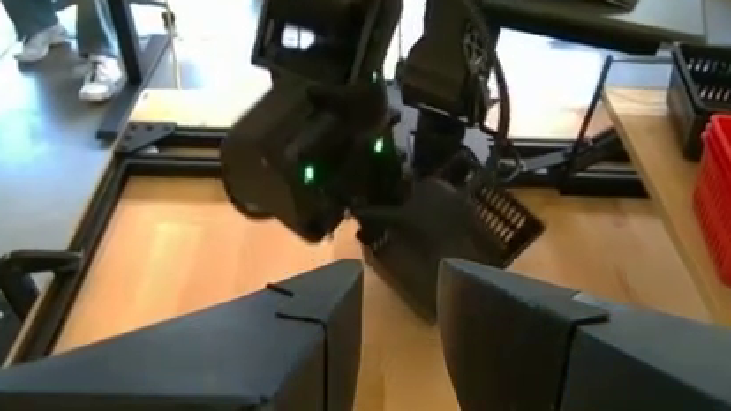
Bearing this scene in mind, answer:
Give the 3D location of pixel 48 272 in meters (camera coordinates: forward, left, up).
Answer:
(0.582, 0.329, -0.069)

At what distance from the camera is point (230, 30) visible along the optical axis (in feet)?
9.79

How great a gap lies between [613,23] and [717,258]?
58.3cm

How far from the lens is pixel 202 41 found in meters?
2.90

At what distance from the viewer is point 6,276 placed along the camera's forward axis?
0.56 metres

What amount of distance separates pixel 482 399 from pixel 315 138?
308mm

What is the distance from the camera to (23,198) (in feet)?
6.43

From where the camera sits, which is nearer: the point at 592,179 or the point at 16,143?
the point at 592,179

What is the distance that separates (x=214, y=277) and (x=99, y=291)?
11.6cm

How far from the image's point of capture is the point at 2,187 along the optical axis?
78.46 inches

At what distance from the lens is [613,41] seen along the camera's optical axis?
90.5 centimetres

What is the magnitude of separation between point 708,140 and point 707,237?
0.07 meters

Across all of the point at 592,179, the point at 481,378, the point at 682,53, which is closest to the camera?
the point at 481,378

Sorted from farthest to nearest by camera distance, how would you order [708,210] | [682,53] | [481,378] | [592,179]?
1. [592,179]
2. [682,53]
3. [708,210]
4. [481,378]

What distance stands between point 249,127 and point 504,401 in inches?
13.01

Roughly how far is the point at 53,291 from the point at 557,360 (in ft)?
1.98

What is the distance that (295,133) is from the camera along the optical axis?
0.38 m

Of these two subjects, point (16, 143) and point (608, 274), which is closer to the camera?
point (608, 274)

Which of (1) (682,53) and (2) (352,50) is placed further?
(1) (682,53)

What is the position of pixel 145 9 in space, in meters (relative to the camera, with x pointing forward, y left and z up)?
(3.100, 1.227, 1.092)

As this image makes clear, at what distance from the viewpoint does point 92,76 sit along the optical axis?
2541 millimetres

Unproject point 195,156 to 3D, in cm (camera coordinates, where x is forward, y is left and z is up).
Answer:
(73.6, 22.2, 6.5)

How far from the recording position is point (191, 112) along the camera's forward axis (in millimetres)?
818
